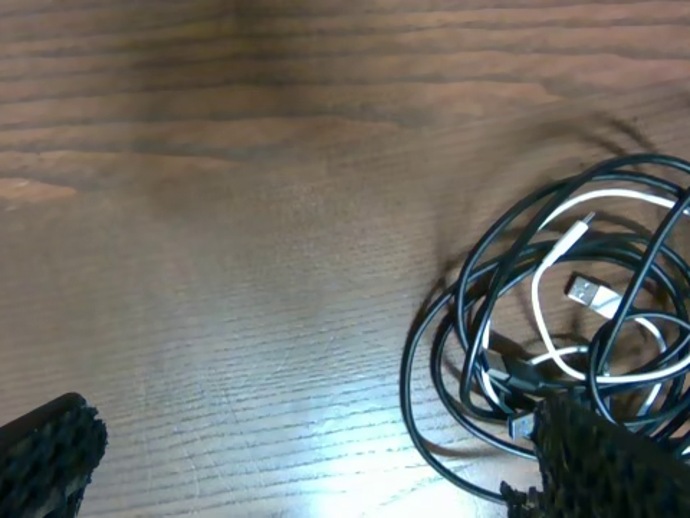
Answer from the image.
How far off is the spot at pixel (107,359) from whoever took this picture in centimetres?
22.4 cm.
How far off is the spot at pixel (656,20) from whoever took this picture in centimetres?
25.3 cm.
How far off is the spot at pixel (650,222) from whoever took this picture in centimetres?
26.2 cm.
How far off is the spot at pixel (137,469) from whoever took this picture in centimetres?
23.0 cm.
How far off is the spot at pixel (535,225) from whoever took this picture in centimetres?
20.2 cm.
